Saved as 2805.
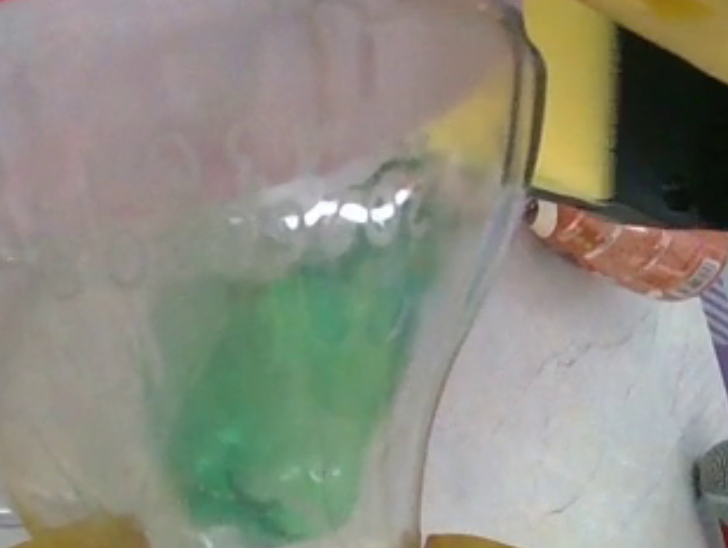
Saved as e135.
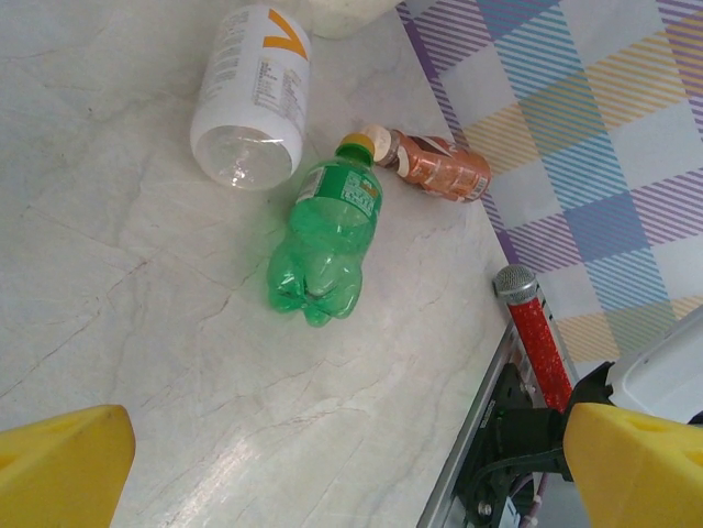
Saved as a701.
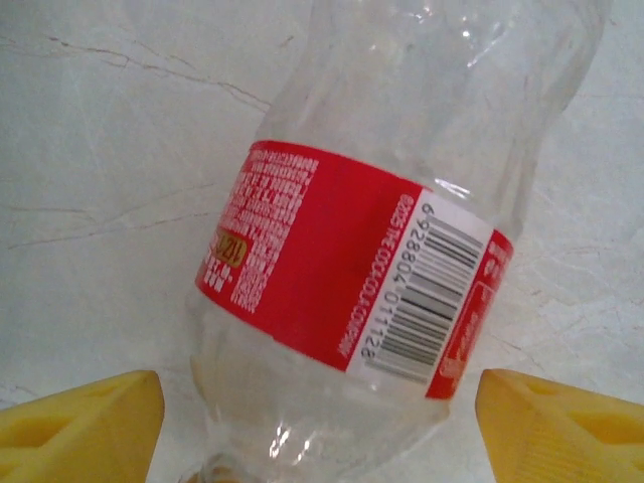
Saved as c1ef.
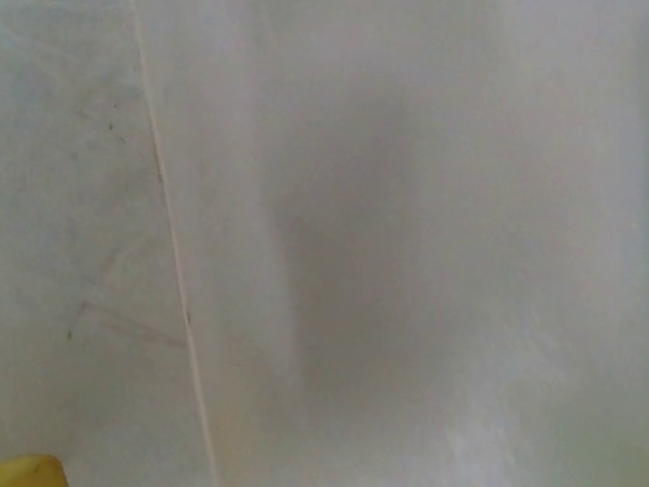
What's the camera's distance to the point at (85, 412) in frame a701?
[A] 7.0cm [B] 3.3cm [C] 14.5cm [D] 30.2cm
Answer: A
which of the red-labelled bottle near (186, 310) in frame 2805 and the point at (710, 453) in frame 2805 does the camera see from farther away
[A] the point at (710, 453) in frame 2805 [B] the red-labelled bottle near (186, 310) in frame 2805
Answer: A
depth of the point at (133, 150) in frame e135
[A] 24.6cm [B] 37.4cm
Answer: A
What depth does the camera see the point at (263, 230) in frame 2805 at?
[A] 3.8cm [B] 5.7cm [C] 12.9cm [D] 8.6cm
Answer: B
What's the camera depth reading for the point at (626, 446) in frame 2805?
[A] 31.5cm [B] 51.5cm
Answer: B
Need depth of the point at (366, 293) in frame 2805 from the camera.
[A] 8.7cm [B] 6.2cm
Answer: B
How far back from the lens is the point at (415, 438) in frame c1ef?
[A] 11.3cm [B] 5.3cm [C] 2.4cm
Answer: A
